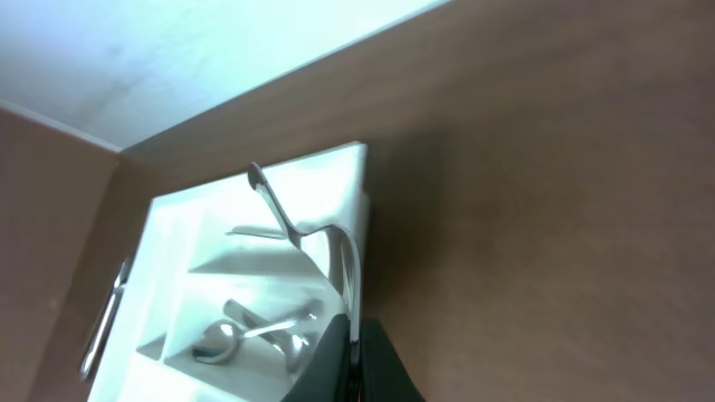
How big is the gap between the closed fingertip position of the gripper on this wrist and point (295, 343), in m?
0.277

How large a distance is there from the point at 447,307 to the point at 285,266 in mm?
188

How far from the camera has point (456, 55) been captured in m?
0.340

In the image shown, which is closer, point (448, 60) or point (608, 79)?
point (608, 79)

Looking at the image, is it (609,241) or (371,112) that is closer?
(609,241)

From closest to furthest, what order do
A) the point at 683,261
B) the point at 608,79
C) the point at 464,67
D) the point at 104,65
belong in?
the point at 683,261, the point at 608,79, the point at 464,67, the point at 104,65

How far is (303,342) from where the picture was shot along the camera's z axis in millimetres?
340

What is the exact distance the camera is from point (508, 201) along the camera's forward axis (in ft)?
0.862

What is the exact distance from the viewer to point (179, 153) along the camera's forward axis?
2.329ft

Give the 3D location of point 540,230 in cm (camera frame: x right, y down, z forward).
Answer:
(12.5, 2.1, 24.3)

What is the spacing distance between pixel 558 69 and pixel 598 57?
0.084 feet

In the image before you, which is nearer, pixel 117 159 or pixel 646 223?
pixel 646 223

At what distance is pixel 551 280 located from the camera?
0.749 ft

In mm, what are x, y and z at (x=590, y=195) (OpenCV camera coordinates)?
(151, -2, 230)

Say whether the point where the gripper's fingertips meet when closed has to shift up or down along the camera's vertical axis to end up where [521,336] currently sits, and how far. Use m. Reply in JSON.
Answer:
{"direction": "down", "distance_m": 0.052}

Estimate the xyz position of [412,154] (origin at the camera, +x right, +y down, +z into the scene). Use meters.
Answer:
(0.054, -0.041, 0.334)

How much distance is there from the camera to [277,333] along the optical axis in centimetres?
36.7

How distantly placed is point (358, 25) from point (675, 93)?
0.313 meters

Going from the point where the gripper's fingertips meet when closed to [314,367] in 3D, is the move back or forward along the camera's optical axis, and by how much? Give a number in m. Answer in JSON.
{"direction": "back", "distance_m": 0.030}

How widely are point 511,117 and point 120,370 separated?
549mm

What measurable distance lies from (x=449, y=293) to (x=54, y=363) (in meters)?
0.918

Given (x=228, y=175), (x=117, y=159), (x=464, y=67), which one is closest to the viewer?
(x=464, y=67)

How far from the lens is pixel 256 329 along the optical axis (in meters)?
0.388

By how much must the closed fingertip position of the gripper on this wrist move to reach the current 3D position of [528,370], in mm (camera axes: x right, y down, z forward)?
(107, 70, 125)

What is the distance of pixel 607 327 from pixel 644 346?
1.7 cm

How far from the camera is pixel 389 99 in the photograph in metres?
0.378

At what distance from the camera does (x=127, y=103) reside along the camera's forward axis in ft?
2.363
